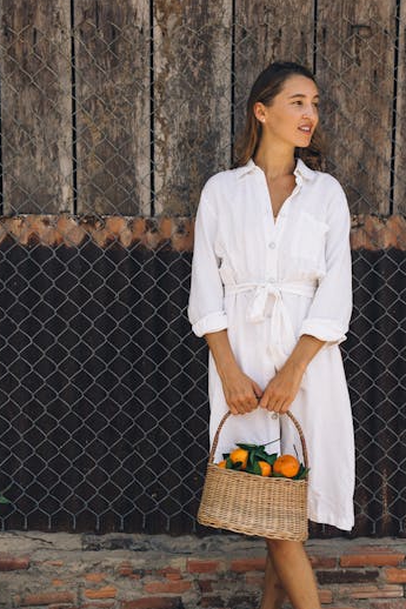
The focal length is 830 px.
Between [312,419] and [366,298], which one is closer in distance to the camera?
[312,419]

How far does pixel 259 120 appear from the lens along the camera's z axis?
2934mm

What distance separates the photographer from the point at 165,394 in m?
3.28

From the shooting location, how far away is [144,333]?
10.8 feet

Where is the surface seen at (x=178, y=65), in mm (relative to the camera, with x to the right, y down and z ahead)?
(-96, -929, 3244)

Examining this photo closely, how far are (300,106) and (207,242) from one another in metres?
0.56

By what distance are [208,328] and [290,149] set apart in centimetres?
69

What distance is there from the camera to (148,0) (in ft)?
10.6

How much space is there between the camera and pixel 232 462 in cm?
264

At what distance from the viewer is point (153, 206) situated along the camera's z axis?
129 inches

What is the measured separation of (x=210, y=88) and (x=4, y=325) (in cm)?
123

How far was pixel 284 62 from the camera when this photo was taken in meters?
2.89

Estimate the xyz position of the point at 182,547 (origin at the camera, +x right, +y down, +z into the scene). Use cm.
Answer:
(-8, 98, 331)

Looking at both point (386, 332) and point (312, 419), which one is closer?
point (312, 419)

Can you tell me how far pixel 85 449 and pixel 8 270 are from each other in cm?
77

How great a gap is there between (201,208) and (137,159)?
52 centimetres

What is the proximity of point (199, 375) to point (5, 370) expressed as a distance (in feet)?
2.55

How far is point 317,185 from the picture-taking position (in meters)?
2.81

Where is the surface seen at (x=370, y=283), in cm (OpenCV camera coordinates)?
(66, -8, 327)

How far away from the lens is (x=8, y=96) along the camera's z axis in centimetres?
325
